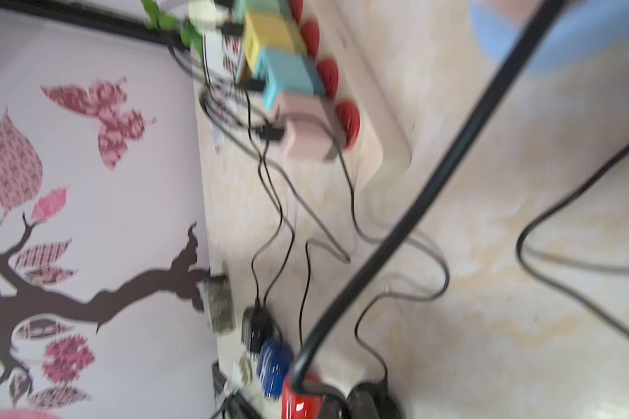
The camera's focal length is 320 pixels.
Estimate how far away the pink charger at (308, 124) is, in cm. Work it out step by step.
Real size ≈ 4.5 cm
Edges: (304, 158), (312, 95)
Size in the image = √((312 − 304)² + (158 − 95)²) = 64 px
Depth = focal length × real size / size in the image = 320 × 4.5 / 64 = 22.5 cm
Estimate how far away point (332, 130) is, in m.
0.23
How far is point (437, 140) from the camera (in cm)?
21.6
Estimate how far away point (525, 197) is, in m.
0.17
